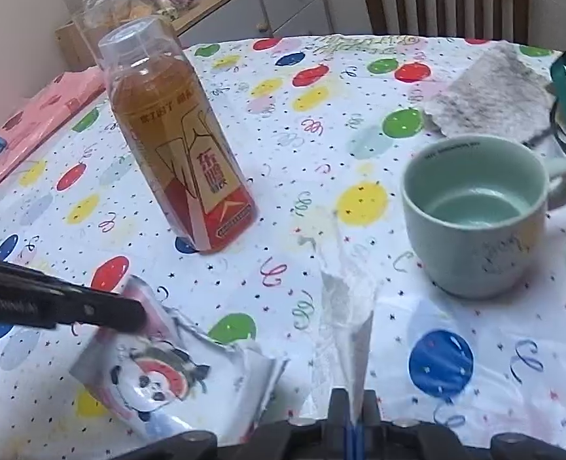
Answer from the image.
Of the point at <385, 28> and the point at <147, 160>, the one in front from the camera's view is the point at <147, 160>.
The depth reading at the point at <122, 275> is 41 centimetres.
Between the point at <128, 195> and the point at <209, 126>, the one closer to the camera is the point at <209, 126>.
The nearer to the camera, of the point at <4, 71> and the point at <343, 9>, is the point at <4, 71>.
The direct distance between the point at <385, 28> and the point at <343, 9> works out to 14 centimetres.
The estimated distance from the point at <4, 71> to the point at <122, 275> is 75 centimetres.
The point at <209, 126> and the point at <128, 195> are 20 centimetres apart.
